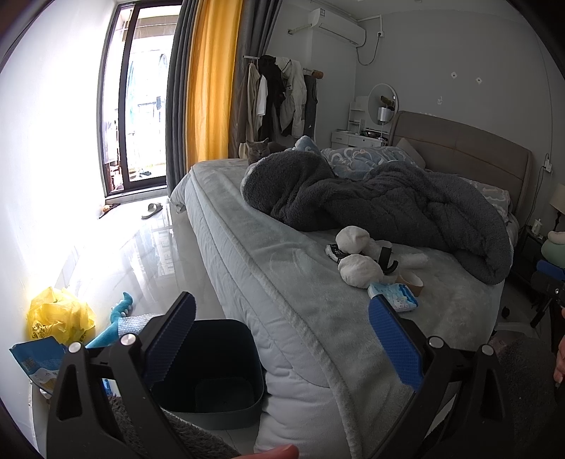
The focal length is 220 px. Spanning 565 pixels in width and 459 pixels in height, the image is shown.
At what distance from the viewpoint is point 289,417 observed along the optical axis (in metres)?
0.237

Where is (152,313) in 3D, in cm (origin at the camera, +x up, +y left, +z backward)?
(-32.7, 53.0, -74.1)

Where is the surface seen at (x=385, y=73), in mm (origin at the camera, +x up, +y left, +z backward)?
(1947, -1278, -1864)

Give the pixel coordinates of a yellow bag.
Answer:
(59, 317)

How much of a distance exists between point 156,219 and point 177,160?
0.592 m

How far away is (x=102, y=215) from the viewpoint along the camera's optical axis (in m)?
1.491

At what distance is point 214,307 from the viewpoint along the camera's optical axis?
2.703 feet

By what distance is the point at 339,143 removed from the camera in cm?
246.9

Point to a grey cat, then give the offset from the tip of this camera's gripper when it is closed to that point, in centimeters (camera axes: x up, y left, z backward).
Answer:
(257, 150), offset (44.1, 11.1, -87.1)

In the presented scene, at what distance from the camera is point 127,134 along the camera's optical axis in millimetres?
1634

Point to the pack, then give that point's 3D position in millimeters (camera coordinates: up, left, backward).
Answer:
(394, 297), at (-97, -174, -289)

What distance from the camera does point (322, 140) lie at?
2.523m

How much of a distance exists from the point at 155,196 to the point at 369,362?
7.348 feet

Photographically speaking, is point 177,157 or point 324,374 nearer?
point 324,374

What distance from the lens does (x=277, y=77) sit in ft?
5.192

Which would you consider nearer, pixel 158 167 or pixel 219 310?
pixel 219 310

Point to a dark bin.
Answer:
(208,370)

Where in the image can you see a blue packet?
(35,359)

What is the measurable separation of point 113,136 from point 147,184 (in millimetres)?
678

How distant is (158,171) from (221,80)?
3.822ft

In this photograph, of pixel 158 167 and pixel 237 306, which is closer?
pixel 237 306

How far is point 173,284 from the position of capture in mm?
911

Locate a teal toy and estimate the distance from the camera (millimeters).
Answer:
[117,317], 634 millimeters
